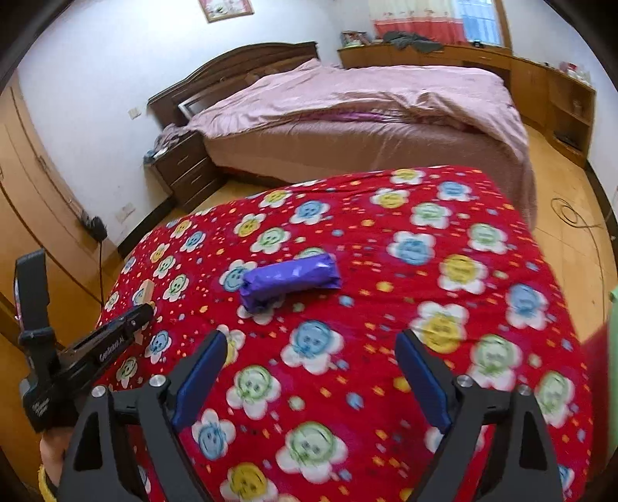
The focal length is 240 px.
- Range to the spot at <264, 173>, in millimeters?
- 1289 mm
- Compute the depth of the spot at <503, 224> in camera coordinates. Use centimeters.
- 16.7 cm
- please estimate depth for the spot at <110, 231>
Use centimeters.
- 141.2 cm
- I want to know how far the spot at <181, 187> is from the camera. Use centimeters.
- 149.9 cm
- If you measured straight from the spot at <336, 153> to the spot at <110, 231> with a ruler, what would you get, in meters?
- 1.831 m
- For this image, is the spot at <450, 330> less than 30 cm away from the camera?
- yes
